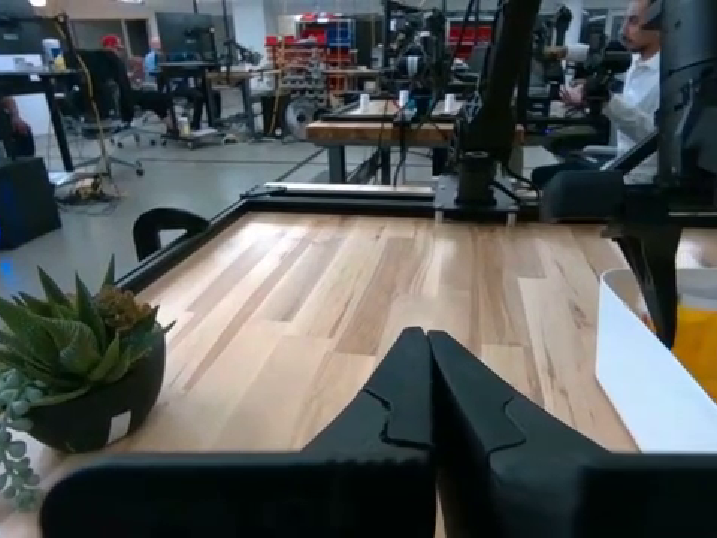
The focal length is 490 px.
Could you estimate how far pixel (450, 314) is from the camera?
Pixel (450, 314) sits about 0.477 m away.
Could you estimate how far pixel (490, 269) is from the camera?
Pixel (490, 269) sits about 0.572 m away.
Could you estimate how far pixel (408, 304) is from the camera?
Pixel (408, 304) sits about 0.500 m away.
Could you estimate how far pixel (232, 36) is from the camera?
Pixel (232, 36) sits about 4.731 m away.
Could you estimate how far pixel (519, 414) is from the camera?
Pixel (519, 414) sits about 0.066 m away.
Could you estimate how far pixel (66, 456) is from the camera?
Pixel (66, 456) sits about 0.324 m away.
